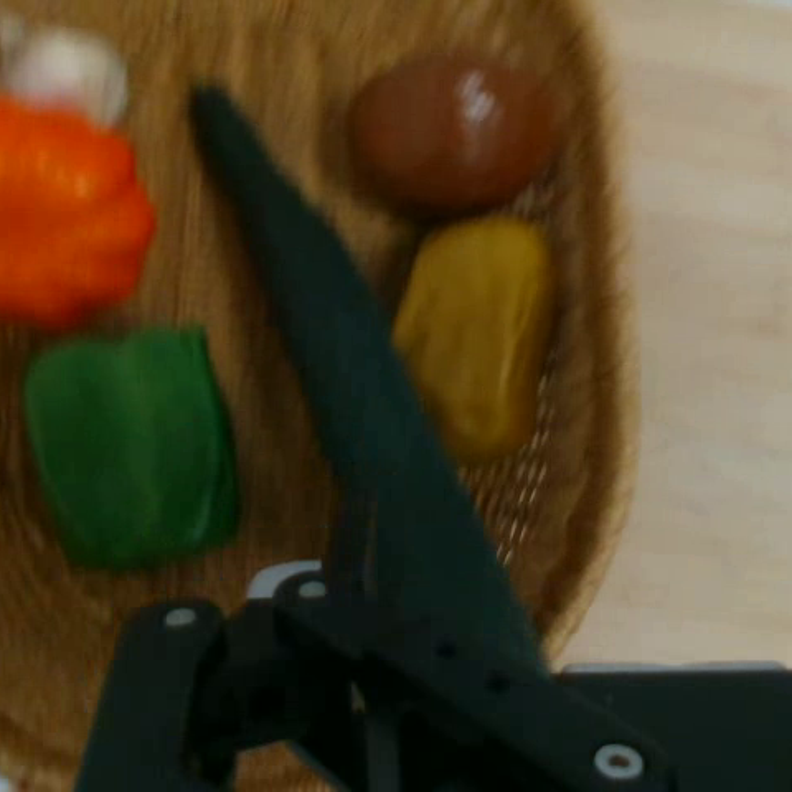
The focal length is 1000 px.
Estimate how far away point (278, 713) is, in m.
0.13
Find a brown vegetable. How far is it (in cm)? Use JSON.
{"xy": [451, 131], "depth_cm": 35.9}
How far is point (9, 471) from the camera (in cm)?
36.2
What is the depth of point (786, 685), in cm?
11.6
